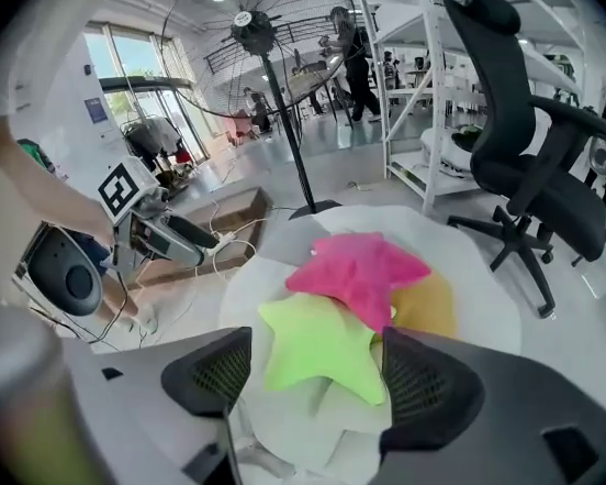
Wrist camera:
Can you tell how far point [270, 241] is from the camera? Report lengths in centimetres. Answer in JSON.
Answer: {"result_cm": 70.5}
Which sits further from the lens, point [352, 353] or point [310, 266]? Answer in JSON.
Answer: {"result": "point [310, 266]"}
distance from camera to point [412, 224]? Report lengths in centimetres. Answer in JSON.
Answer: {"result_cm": 53.3}
